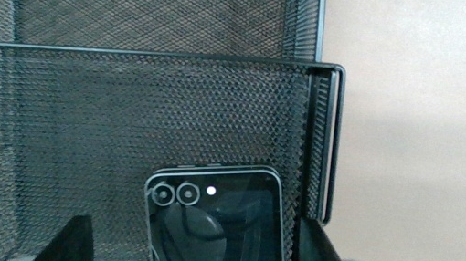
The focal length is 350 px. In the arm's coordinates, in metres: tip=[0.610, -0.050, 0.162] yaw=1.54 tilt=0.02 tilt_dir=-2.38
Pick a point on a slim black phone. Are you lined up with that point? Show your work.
Slim black phone: at (214, 215)
Where the gripper would land: (202, 208)
Error right in the image ≈ 0.005 m
Error up in the image ≈ -0.004 m
Image right, in the arm's axes = (cos(yaw), sin(yaw)) = (cos(1.54), sin(1.54)) = (0.031, 1.000)
Image up, in the arm's axes = (-sin(yaw), cos(yaw)) = (-1.000, 0.031)
Move = error right · image right + error up · image up = 0.005 · (0.031, 1.000) + (-0.004) · (-1.000, 0.031) = (0.004, 0.005) m
Target = tip + move = (0.610, -0.050) + (0.004, 0.005) = (0.614, -0.045) m
Distance to move = √(0.004² + 0.005²) = 0.006 m
Lined up (within 0.02 m)? 0.006 < 0.02, so yes
